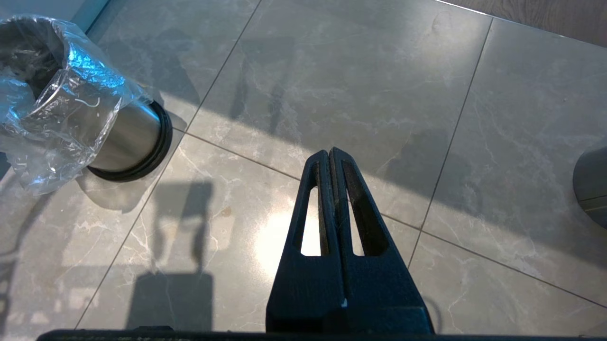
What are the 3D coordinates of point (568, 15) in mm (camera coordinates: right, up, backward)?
(666, 402, -751)

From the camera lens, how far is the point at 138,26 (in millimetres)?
820

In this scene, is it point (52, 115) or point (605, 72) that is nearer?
point (52, 115)

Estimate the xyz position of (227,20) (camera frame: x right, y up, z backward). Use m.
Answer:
(-0.205, 0.417, -0.809)

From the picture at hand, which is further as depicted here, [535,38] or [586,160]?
[535,38]

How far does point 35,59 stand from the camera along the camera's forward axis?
1.783ft

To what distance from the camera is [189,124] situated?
74.5 centimetres

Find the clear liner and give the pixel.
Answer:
(62, 95)

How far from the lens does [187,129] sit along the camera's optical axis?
0.742 meters

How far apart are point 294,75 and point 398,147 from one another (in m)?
0.310

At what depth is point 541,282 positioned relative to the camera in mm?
604

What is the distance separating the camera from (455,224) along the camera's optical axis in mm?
639

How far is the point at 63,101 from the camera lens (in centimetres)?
46.6

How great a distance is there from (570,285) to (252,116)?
0.764m

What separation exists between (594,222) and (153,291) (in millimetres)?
950

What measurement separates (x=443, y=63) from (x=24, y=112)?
836mm

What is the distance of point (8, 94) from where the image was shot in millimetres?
458

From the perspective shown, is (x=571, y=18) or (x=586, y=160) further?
(x=571, y=18)
